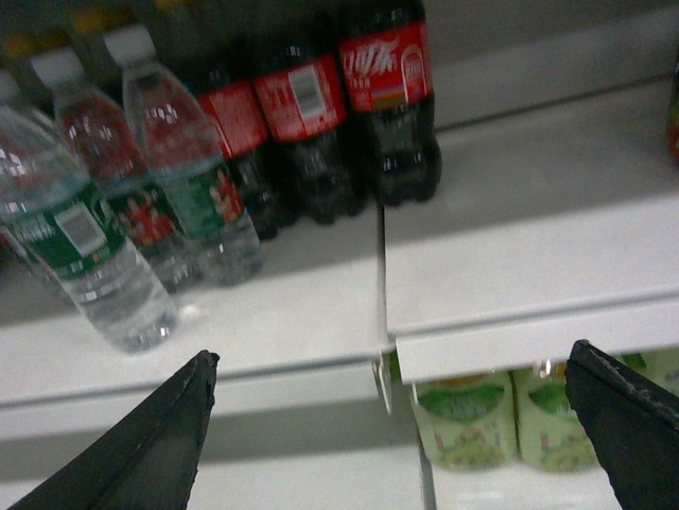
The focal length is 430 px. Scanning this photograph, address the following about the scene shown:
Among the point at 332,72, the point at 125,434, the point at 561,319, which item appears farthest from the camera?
the point at 332,72

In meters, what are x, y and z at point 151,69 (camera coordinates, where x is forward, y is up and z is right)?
(0.312, 0.146, -0.145)

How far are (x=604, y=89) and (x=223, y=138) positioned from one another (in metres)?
0.464

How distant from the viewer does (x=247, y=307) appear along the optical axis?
365mm

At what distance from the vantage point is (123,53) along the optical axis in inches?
11.89

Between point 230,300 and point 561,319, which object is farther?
point 230,300

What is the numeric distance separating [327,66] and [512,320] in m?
0.261

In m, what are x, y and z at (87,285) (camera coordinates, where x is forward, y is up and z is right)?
(0.314, -0.014, -0.193)

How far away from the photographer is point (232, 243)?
1.268ft

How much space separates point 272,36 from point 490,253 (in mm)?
250

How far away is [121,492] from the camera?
6.4 centimetres

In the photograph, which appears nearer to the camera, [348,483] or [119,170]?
[119,170]

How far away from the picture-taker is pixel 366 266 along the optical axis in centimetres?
37.2

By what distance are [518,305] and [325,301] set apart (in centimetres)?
14.9

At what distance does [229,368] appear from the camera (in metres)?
0.314

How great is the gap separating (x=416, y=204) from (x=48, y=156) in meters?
0.301

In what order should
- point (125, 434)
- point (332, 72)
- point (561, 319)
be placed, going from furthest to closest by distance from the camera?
point (332, 72) → point (561, 319) → point (125, 434)

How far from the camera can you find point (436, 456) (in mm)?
455

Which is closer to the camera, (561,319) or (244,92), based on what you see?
(561,319)

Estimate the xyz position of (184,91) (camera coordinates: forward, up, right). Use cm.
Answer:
(32.8, 13.6, -12.6)

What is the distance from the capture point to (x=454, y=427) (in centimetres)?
41.6

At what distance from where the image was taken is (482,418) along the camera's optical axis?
15.83 inches

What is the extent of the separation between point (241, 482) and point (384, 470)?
0.589 ft
